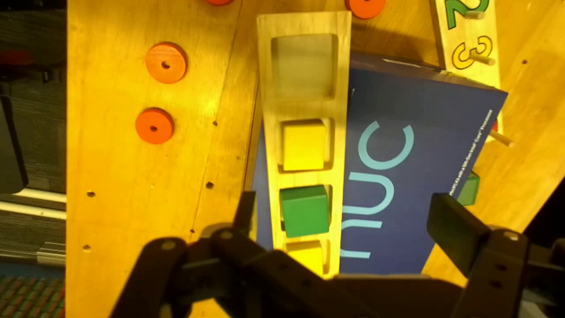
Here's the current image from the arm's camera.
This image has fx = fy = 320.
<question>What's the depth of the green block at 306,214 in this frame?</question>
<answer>23.1 centimeters</answer>
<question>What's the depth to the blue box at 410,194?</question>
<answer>26.4 centimeters</answer>
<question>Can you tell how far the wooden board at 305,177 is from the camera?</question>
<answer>23.0 centimeters</answer>
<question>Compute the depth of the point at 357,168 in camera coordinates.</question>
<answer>24.7 centimeters</answer>
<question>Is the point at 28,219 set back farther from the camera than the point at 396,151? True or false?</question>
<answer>true</answer>
